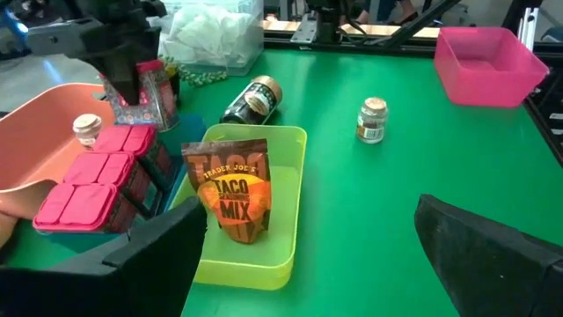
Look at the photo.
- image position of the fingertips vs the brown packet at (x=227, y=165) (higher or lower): lower
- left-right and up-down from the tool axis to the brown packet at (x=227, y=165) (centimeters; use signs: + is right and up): [-6, -4]
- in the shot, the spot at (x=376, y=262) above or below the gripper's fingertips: below
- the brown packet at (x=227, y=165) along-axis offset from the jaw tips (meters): 0.15
